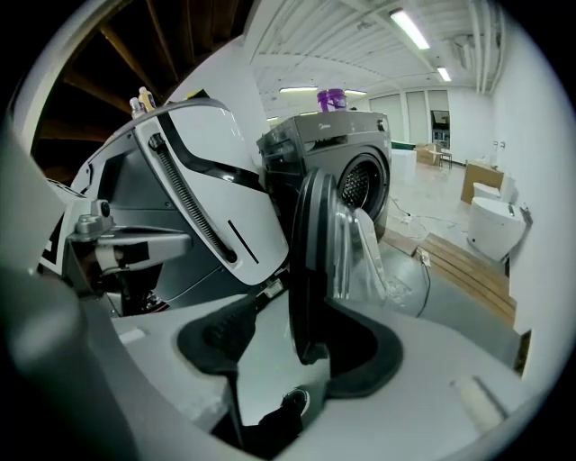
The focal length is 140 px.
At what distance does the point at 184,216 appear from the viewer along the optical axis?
375 millimetres

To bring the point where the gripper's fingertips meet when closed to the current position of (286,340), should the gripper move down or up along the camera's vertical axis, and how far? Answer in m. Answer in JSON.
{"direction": "down", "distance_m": 0.519}

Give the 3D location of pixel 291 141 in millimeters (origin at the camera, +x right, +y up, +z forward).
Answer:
(8, 317, 429)

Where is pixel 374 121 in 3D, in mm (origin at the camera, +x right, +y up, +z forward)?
(388, 500, 452)

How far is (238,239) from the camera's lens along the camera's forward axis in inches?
20.19

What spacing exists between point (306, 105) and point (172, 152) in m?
6.101

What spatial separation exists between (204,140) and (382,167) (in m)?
0.800

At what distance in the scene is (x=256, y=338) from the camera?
0.636m

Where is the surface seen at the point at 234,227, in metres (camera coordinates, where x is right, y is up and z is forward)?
(-0.204, 0.016, 0.491)

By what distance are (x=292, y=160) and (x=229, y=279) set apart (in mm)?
546

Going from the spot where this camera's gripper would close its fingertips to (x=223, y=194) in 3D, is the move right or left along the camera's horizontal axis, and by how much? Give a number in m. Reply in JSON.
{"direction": "left", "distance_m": 0.218}

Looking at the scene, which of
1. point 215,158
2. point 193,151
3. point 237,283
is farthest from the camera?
point 237,283

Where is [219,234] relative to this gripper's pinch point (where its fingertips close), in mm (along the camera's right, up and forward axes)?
(-244, 43, 353)

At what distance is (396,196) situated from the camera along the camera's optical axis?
1869 millimetres

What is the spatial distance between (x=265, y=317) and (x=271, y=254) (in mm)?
417

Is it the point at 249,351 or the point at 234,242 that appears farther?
the point at 249,351

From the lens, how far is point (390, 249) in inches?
33.00

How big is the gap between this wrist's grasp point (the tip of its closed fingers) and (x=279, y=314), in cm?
76.3

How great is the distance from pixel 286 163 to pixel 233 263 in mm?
471

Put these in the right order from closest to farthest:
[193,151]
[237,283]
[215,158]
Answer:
1. [193,151]
2. [215,158]
3. [237,283]

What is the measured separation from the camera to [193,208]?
1.258 ft

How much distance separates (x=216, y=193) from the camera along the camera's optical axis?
1.377ft

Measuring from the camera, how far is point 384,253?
83.3 cm

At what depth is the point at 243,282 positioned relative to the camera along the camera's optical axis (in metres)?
0.577

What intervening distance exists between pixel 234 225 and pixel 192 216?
15.3 centimetres

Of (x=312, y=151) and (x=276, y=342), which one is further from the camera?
(x=276, y=342)

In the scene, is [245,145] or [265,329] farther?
[265,329]
